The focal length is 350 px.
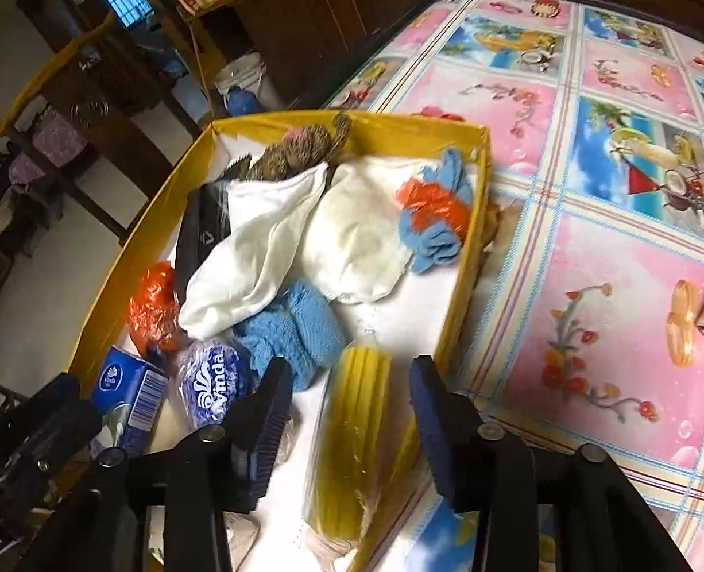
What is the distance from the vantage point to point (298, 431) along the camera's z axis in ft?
0.598

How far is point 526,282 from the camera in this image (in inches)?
7.39

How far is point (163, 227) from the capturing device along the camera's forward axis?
249 millimetres

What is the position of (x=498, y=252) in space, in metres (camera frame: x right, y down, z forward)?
(0.088, -0.020, 0.202)

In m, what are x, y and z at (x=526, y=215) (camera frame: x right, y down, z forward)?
(0.112, -0.045, 0.207)

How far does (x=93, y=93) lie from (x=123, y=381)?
2.923ft

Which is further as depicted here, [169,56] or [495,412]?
[169,56]

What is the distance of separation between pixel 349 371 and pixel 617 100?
33.4cm

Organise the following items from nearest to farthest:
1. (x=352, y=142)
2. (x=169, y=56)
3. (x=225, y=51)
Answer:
(x=352, y=142), (x=225, y=51), (x=169, y=56)

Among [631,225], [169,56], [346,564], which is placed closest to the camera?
[346,564]

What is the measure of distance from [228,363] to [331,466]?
3.10 inches

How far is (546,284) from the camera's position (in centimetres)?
18.3

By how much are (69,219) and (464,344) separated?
3420 mm

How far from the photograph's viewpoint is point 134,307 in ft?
0.673

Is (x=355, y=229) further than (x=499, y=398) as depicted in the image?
Yes

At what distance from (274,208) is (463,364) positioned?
13.2 centimetres

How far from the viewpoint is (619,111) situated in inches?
8.82

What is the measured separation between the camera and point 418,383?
10.7 cm

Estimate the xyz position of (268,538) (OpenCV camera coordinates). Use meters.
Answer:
(-0.045, 0.138, 0.157)

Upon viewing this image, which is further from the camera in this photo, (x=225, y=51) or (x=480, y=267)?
(x=225, y=51)

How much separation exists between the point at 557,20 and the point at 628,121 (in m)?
0.240

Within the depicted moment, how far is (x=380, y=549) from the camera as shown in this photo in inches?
5.59

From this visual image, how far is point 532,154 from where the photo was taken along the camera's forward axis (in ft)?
0.751
